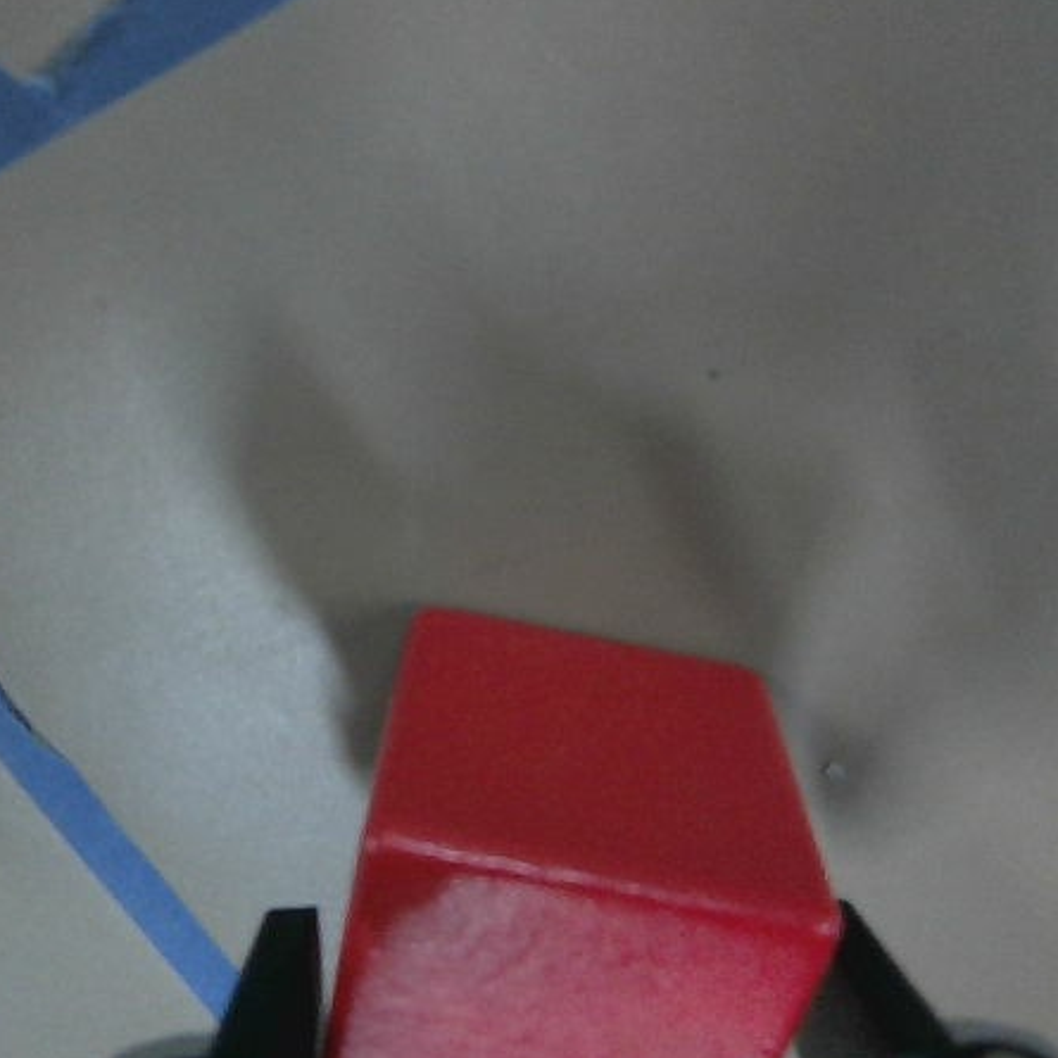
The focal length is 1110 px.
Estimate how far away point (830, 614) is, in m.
0.15
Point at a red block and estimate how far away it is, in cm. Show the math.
Pixel: (593, 926)
Endpoints: (359, 862), (831, 952)
Span in pixels = √((831 - 359)² + (952 - 862)²) = 481 px
True span ≈ 4.9 cm
Distance from the camera = focal length × true span / span in pixels = 1110 × 4.9 / 481 = 11.3 cm
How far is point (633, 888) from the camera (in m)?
0.11
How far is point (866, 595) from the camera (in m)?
0.15
